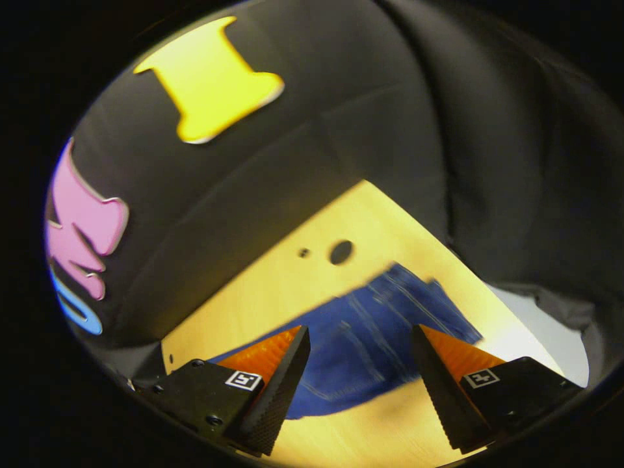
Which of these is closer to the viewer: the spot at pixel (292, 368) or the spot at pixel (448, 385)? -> spot at pixel (448, 385)
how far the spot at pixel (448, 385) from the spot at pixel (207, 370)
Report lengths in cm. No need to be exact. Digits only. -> 12
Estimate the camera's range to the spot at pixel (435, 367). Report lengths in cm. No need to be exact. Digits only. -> 7
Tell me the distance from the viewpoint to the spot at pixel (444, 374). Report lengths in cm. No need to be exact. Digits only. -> 6
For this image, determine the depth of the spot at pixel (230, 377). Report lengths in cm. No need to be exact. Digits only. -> 7
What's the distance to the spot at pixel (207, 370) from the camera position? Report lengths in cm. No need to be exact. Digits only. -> 7
